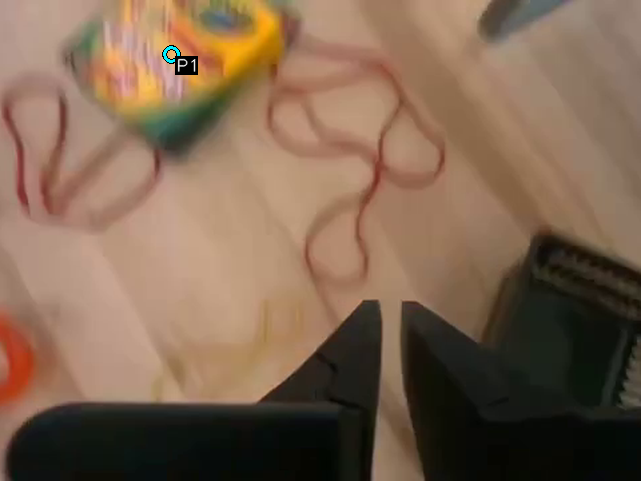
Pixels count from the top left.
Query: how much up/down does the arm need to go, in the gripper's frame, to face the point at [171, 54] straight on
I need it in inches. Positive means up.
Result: 2.8
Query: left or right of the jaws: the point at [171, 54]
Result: left
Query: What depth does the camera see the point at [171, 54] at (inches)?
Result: 8.8
